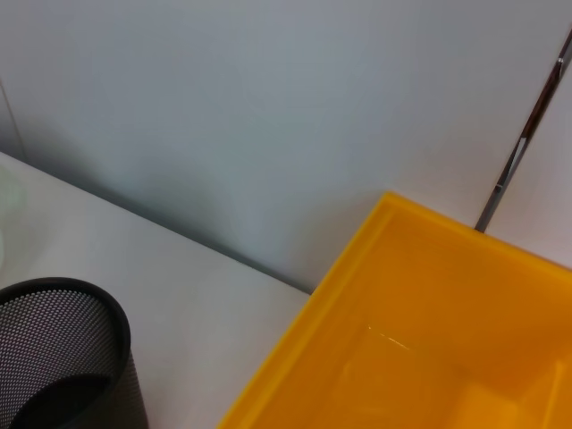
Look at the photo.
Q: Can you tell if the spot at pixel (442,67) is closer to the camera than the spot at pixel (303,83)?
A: Yes
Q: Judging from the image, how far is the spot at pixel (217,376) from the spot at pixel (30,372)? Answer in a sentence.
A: From the spot at pixel (217,376) to the spot at pixel (30,372) it is 11.0 cm.
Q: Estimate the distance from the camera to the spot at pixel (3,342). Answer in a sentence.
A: In camera coordinates, the spot at pixel (3,342) has a depth of 27.3 cm.
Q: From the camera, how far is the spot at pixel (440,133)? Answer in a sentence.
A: The distance from the camera to the spot at pixel (440,133) is 29.8 cm.
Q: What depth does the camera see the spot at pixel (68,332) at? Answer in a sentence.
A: The spot at pixel (68,332) appears at a camera distance of 29.3 cm.
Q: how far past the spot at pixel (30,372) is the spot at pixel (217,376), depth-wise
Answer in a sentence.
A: The camera's distance to the spot at pixel (217,376) is greater than its distance to the spot at pixel (30,372) by 5.1 cm.
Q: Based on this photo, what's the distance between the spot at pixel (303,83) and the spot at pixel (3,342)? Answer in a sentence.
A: From the spot at pixel (303,83) to the spot at pixel (3,342) it is 21.2 cm.
